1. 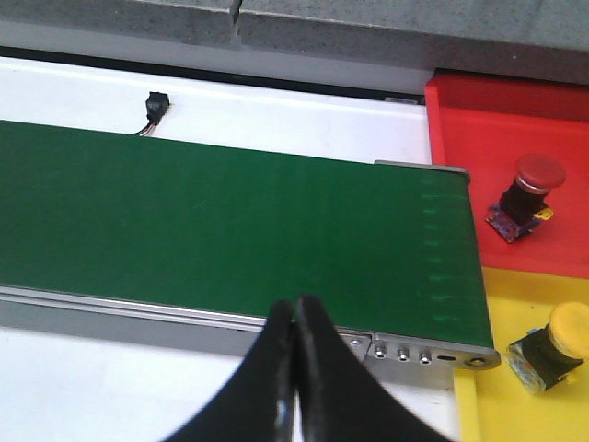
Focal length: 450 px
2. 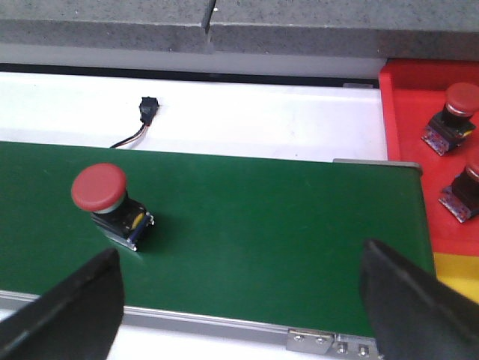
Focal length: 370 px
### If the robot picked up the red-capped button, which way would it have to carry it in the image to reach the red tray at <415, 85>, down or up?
up

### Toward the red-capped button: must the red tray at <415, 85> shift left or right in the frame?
left

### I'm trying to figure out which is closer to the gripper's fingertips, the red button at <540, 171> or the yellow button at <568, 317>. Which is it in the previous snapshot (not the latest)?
yellow button

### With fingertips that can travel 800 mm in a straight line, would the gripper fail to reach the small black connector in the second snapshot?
No.

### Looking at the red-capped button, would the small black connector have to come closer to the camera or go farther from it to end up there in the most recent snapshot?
closer

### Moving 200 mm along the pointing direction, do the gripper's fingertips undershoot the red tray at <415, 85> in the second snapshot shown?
Yes.

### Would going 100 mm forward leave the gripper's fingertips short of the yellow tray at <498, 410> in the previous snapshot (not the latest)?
Yes.

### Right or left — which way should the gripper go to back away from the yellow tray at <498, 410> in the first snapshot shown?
left

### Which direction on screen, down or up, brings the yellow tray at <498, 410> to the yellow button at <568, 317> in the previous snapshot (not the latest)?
up

